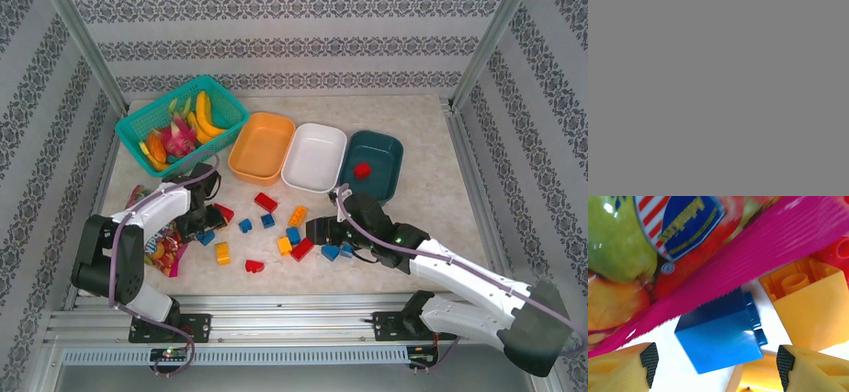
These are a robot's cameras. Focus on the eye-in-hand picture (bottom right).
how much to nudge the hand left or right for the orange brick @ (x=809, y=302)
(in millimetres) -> 42mm to the right
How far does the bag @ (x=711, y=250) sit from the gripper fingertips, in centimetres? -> 5.6cm
